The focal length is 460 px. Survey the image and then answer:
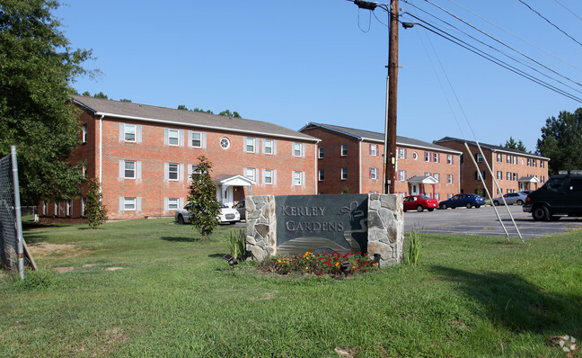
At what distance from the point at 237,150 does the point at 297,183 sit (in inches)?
291

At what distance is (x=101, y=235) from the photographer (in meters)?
19.1

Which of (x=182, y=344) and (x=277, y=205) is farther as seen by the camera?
(x=277, y=205)

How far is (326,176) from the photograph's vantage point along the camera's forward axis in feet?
173

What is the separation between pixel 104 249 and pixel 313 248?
781cm

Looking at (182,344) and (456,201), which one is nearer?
(182,344)

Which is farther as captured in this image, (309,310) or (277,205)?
(277,205)

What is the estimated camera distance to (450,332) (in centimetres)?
527

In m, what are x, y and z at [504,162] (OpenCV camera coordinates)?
(31.36, -2.44, 67.62)

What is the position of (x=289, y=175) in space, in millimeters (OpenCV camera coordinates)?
(-127, -300, 43843)

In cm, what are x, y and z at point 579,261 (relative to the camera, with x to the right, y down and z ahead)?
(586, 167, 934)

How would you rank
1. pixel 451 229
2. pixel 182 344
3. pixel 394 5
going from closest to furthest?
pixel 182 344, pixel 394 5, pixel 451 229

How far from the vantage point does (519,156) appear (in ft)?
235

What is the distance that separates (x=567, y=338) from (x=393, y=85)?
9.87 m

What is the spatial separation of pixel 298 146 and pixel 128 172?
16.9 metres

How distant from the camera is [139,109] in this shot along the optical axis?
1455 inches

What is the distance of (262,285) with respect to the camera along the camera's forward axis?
287 inches

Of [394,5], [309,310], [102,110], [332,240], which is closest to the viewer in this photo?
[309,310]

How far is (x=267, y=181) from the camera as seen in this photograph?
42282 mm

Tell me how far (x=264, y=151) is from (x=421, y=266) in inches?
1359

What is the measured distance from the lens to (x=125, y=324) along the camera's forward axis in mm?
5088

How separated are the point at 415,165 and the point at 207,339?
54.6m

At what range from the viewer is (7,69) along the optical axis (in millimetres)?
12325
